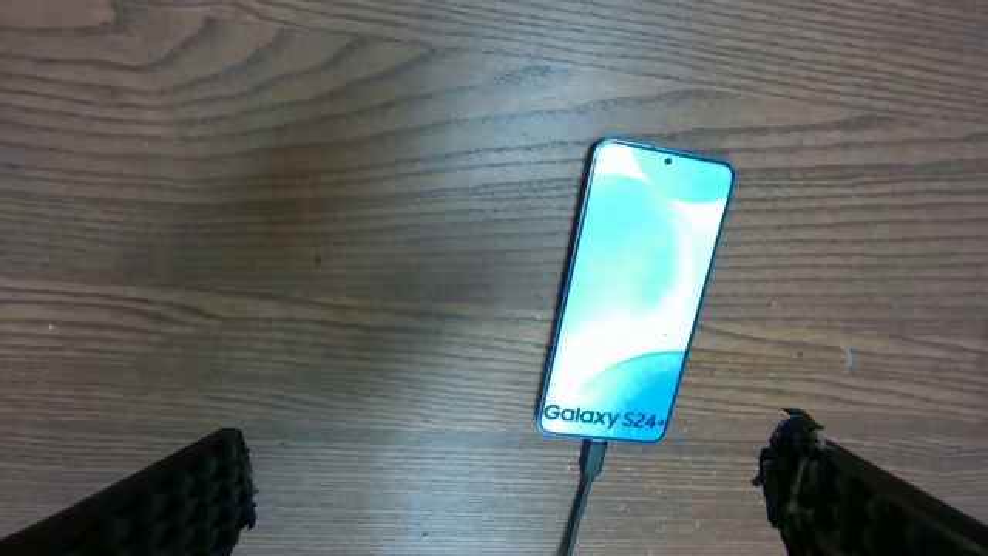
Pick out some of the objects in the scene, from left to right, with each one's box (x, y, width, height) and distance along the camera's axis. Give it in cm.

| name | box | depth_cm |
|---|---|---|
| blue smartphone | [537, 139, 198, 303] | 25.2 |
| black charging cable | [562, 440, 45, 116] | 28.5 |

